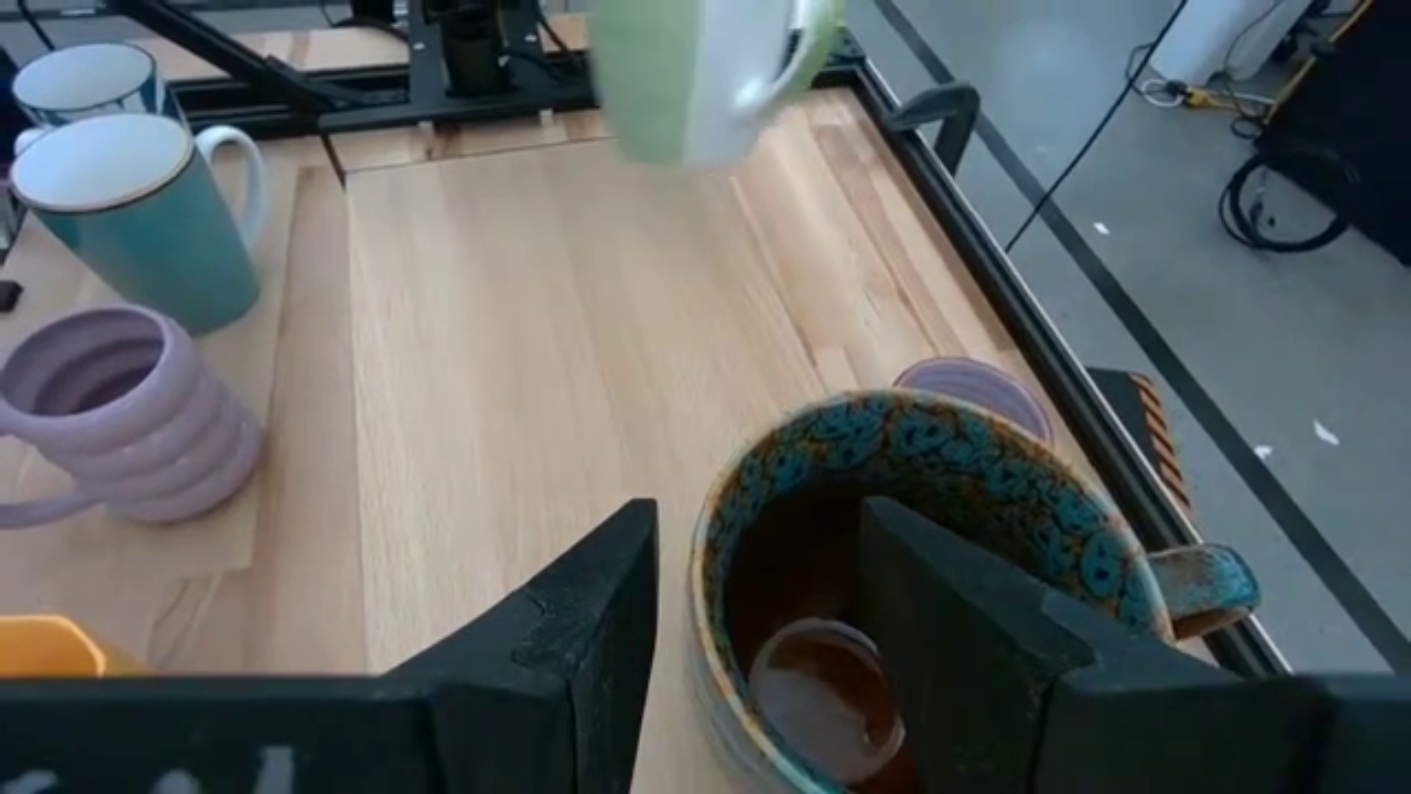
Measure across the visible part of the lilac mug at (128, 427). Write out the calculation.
Real size ≈ 11.5 cm
Edge pixels: (123, 307), (132, 518)
Apparent size = sqrt((132 - 123)^2 + (518 - 307)^2) = 211 px
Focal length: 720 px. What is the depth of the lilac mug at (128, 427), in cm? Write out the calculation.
Depth = focal length * real size / apparent size = 720 * 11.5 / 211 = 39.2 cm
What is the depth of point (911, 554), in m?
0.087
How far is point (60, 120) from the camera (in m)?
0.467
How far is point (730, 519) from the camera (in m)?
0.161
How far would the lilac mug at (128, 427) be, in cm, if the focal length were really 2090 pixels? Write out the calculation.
Depth = focal length * real size / apparent size = 2090 * 11.5 / 211 = 113.9 cm
